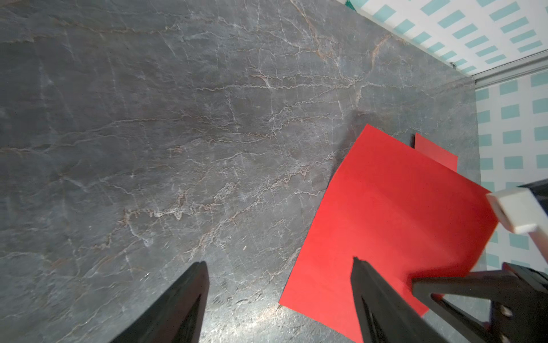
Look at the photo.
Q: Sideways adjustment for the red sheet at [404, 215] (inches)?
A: right by 5.4
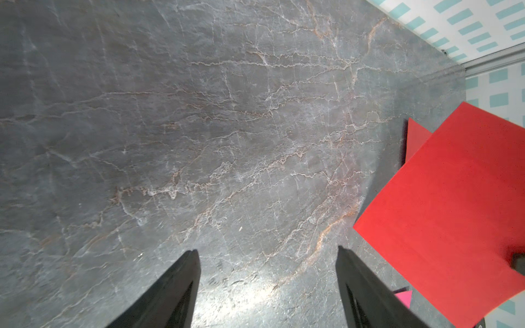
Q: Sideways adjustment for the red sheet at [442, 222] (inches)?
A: right by 7.9
